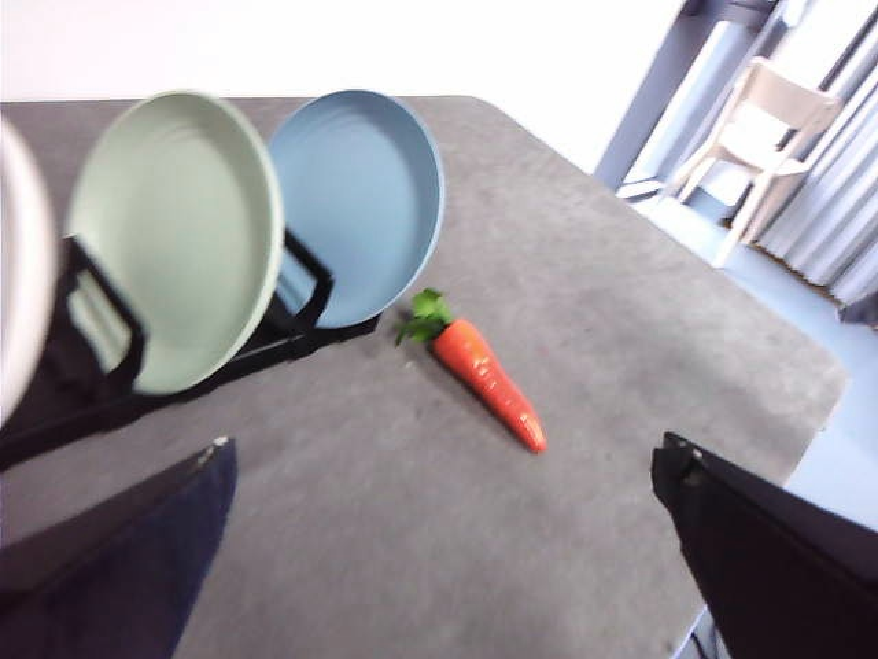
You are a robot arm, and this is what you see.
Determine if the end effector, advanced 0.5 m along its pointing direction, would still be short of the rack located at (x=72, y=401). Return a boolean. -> False
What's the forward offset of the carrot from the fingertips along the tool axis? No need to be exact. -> 0.39 m.
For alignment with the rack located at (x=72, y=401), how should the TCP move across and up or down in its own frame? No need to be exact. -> Left: 0.25 m, down: 0.12 m.
